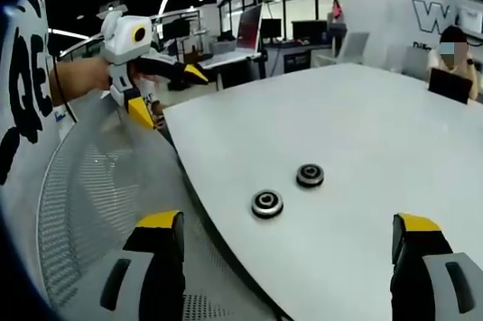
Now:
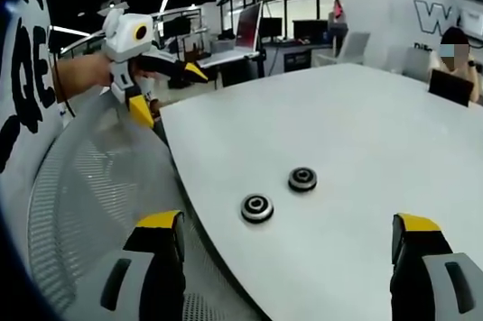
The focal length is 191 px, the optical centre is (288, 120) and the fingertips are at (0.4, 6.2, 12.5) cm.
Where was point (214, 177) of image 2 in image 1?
[222, 175]
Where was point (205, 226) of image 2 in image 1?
[216, 224]
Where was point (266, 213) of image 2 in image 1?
[276, 208]
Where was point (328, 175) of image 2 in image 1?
[333, 171]
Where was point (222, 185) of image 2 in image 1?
[229, 183]
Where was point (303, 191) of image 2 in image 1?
[311, 187]
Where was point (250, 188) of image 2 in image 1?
[259, 185]
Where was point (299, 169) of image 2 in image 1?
[306, 166]
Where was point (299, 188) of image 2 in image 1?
[307, 184]
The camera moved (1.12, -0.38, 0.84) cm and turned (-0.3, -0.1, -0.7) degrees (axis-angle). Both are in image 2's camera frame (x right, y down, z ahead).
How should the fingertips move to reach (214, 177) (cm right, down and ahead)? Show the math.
Match in image 1: (222, 175)
Lens distortion: small
Corrected for the turn = (222, 175) rotated by (0.3, 0.1, 0.7) degrees = (222, 173)
Parallax in x = 222 - 214 = 8 px, too small to triangulate
Depth by eye: about 29.4 cm
Right of the camera: about -12.5 cm
Down from the camera: about 9.6 cm
From the fingertips = (right, down, depth) - fingertips = (-12.5, 9.6, 29.4) - (0.4, 6.2, 12.5) = (-12.9, 3.4, 16.9) cm
Between the fingers? no
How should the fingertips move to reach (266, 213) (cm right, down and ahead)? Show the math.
Match in image 1: (276, 208)
Lens distortion: small
Corrected for the turn = (276, 208) rotated by (0.3, 0.1, 0.7) degrees = (275, 207)
Parallax in x = 275 - 266 = 9 px, too small to triangulate
Depth by eye: about 21.8 cm
Right of the camera: about -2.8 cm
Down from the camera: about 11.7 cm
From the fingertips = (right, down, depth) - fingertips = (-2.8, 11.7, 21.8) - (0.4, 6.2, 12.5) = (-3.2, 5.5, 9.3) cm
Between the fingers? no
